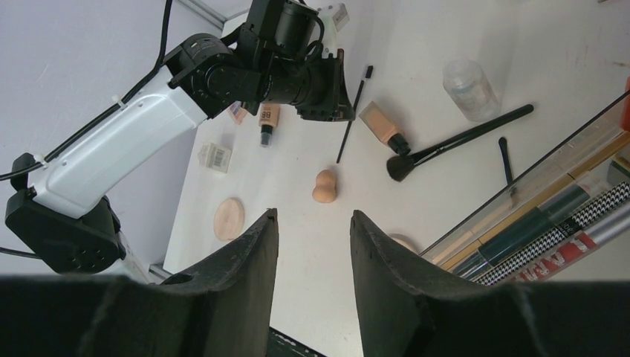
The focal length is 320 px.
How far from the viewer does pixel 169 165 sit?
87.7 centimetres

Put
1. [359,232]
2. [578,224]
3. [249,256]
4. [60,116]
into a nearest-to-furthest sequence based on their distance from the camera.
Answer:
[249,256] < [359,232] < [578,224] < [60,116]

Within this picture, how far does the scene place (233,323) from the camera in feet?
0.214

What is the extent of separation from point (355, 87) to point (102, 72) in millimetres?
607

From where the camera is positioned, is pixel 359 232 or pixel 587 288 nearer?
pixel 587 288

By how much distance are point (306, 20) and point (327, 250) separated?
330mm

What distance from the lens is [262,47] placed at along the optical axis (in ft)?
1.126

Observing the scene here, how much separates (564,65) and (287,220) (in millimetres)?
451

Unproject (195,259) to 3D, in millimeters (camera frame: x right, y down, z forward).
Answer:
(-282, 187, 735)

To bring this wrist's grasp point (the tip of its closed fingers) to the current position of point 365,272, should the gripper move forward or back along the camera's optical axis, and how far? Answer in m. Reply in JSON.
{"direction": "back", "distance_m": 0.050}

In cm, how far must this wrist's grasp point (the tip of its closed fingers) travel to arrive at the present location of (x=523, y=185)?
13.4

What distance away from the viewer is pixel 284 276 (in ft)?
1.821

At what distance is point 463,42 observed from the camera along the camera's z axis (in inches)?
17.57

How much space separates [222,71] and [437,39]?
0.329m

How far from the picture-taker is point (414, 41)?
0.497 m

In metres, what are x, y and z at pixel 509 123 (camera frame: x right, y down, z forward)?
(0.232, -0.067, 0.385)

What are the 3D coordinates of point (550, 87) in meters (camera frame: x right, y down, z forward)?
(0.269, -0.105, 0.365)

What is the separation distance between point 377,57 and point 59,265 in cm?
52.2

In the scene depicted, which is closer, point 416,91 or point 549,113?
point 549,113

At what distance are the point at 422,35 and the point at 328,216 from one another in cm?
32.0

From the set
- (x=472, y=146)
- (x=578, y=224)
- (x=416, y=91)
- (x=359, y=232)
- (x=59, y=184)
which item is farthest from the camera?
(x=416, y=91)

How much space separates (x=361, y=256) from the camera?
0.353 ft

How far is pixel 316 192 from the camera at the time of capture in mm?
510

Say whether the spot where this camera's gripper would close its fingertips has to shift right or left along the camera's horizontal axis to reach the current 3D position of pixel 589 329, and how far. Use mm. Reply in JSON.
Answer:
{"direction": "right", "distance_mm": 28}

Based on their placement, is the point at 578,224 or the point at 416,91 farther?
the point at 416,91

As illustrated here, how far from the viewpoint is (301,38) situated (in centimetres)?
35.7

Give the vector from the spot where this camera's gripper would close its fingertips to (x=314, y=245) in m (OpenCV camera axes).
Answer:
(-0.003, 0.093, 0.379)
